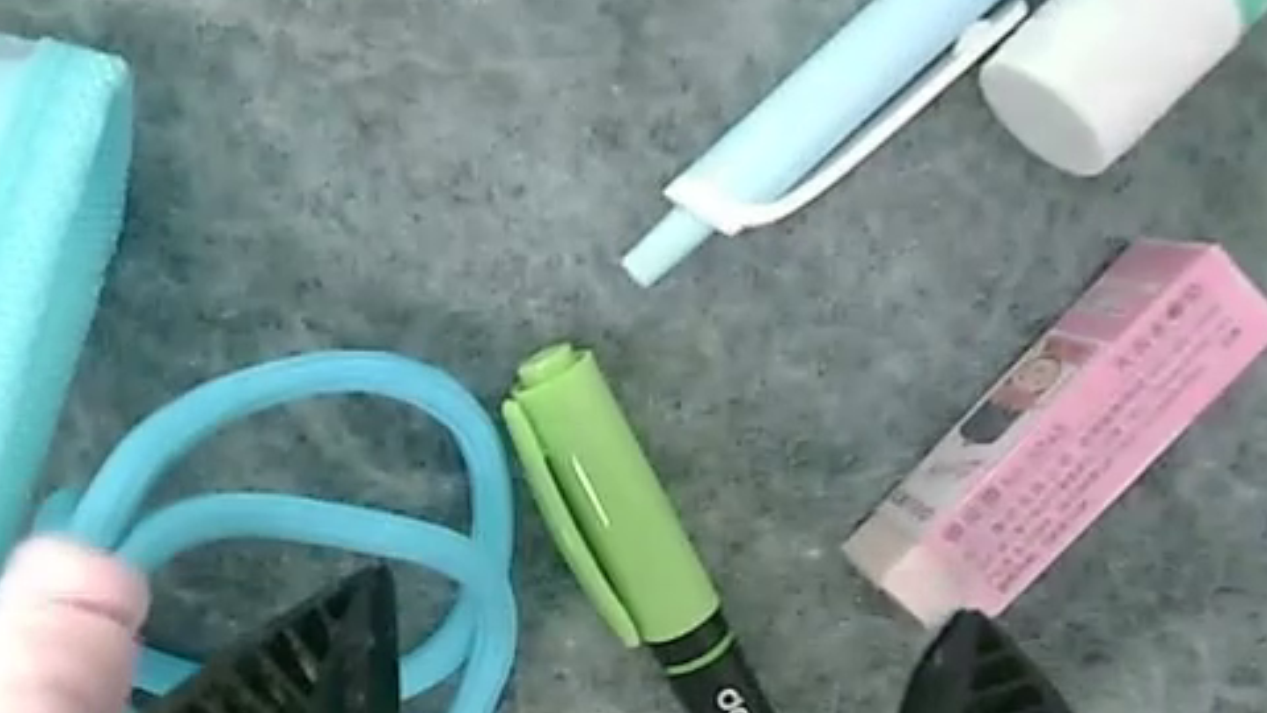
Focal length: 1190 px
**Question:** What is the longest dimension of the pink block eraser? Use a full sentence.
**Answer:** From one end to the other, the pink block eraser is roughly 5.7 centimeters.

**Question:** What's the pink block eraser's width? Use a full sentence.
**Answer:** A gripper closing on the pink block eraser needs an opening of about 2.0 centimeters.

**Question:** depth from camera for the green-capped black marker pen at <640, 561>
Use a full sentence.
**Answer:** The camera is separated from the green-capped black marker pen at <640, 561> by 15.2 centimeters.

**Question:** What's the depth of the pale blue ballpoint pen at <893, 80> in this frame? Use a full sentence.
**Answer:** The pale blue ballpoint pen at <893, 80> appears at a camera distance of 14.6 centimeters.

